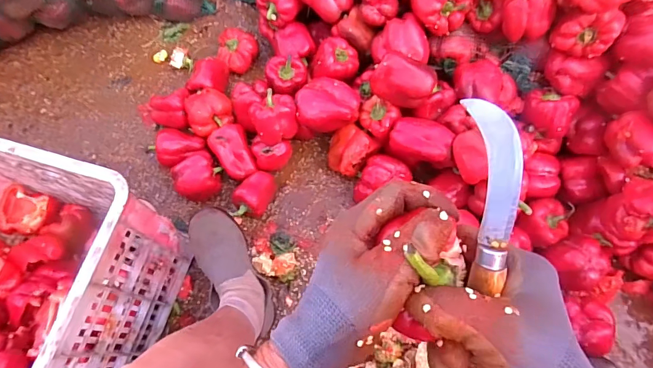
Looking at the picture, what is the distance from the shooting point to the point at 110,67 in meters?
0.952

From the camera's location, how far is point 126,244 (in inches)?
22.07

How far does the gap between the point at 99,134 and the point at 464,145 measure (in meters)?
0.746

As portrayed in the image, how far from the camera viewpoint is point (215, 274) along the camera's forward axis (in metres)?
0.661

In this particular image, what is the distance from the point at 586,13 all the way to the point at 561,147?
0.255 m

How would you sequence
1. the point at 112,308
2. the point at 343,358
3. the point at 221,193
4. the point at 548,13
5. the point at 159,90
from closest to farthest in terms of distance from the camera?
the point at 343,358, the point at 112,308, the point at 548,13, the point at 221,193, the point at 159,90

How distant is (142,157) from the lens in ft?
2.834

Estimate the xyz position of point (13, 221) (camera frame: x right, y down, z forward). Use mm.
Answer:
(-564, 67, 743)

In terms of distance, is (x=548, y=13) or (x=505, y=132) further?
(x=548, y=13)

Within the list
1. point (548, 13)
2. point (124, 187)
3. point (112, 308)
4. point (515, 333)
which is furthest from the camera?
point (548, 13)

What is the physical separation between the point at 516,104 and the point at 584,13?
0.567 ft

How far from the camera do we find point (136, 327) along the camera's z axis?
63.3 cm

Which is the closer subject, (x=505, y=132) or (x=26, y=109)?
(x=505, y=132)

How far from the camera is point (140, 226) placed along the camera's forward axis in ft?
1.898

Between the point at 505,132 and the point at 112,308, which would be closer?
the point at 505,132

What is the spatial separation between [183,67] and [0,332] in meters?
0.604

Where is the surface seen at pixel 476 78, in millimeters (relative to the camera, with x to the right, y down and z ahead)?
(259, -182, 712)

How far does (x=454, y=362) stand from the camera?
247 millimetres

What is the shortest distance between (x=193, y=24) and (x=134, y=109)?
25.8 cm

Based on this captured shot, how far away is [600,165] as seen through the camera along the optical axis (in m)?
0.724

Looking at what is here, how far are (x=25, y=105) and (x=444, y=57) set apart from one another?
91.5cm

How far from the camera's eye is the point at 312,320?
24.8 cm

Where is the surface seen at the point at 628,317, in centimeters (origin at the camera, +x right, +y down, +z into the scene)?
(53.6, 23.7, 73.0)
